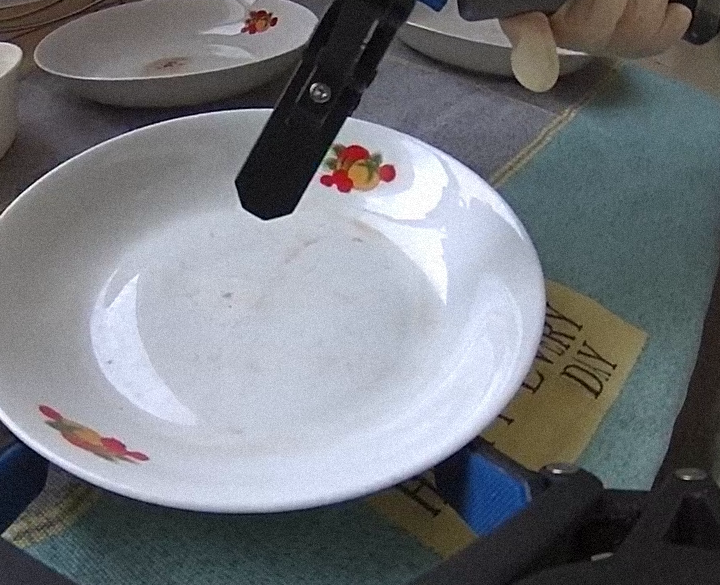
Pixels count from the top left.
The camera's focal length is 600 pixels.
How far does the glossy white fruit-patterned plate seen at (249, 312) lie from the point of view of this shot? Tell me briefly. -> 7.6 in.
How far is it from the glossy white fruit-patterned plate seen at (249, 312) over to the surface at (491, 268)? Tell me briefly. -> The distance is about 3.2 in.
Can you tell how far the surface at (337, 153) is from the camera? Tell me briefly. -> 9.6 in, roughly.
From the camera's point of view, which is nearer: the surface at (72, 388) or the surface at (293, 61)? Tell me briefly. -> That would be the surface at (72, 388).
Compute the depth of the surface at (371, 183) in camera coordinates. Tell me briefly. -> 9.4 in, roughly.
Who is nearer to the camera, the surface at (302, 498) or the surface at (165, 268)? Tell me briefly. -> Pretty sure it's the surface at (302, 498).
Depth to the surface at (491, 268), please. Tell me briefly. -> Roughly 7.6 in from the viewpoint.
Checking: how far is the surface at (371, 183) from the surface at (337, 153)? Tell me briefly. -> Approximately 0.8 in.
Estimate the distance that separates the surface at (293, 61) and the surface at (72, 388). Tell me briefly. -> About 9.4 in, straight-line.
